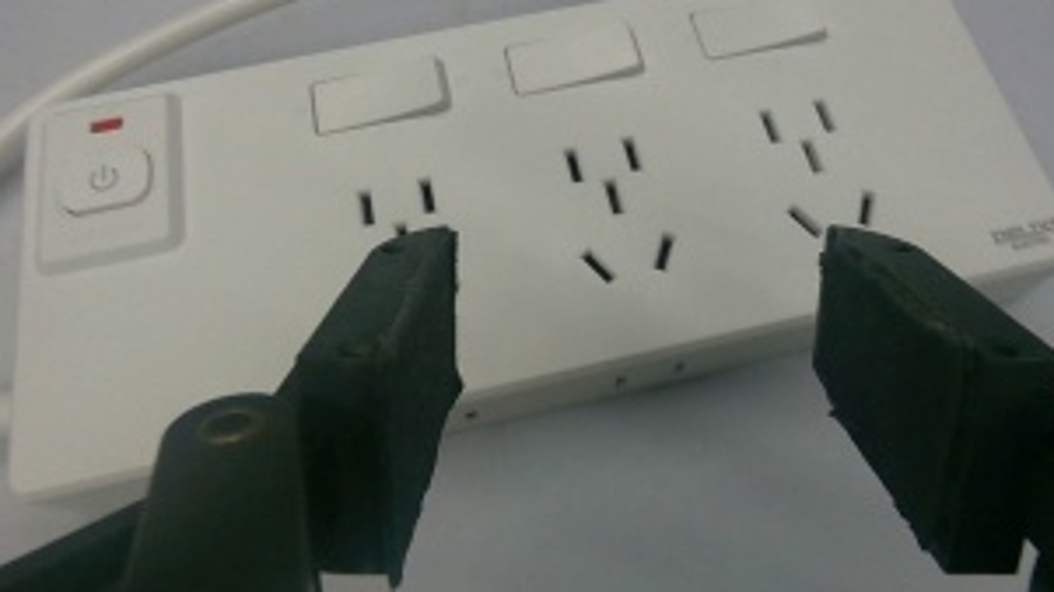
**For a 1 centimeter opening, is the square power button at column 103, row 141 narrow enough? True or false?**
false

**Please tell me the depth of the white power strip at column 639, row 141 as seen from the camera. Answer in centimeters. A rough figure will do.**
About 16 centimeters.

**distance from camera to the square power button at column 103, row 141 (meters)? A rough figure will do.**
The camera is 0.16 meters from the square power button at column 103, row 141.

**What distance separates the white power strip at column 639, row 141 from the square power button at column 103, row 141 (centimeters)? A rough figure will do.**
Best guess: 11 centimeters.

